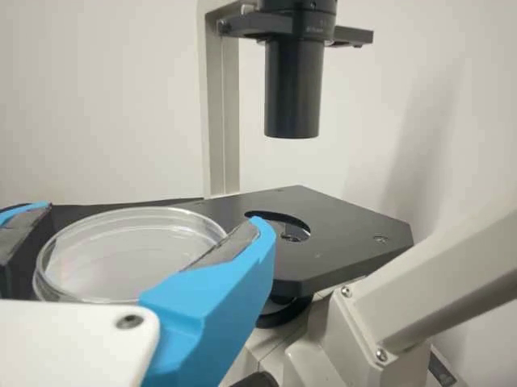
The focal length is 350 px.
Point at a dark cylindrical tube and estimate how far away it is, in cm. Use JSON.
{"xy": [293, 60], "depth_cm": 26.7}
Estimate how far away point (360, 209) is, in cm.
36.8
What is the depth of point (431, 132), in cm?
41.6
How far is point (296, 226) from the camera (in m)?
0.34
